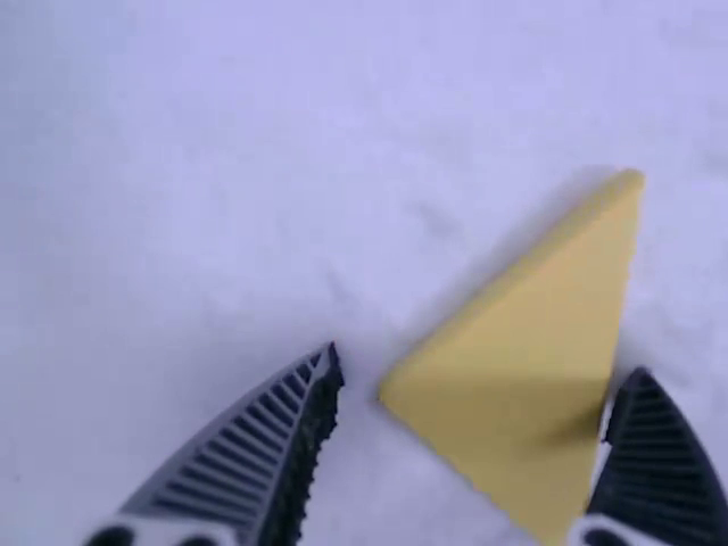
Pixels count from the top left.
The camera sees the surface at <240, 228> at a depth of 11cm.
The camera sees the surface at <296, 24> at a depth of 9cm.
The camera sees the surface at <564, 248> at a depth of 11cm.
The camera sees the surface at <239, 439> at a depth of 9cm.
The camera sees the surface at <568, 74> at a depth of 9cm.
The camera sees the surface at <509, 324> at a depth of 11cm.
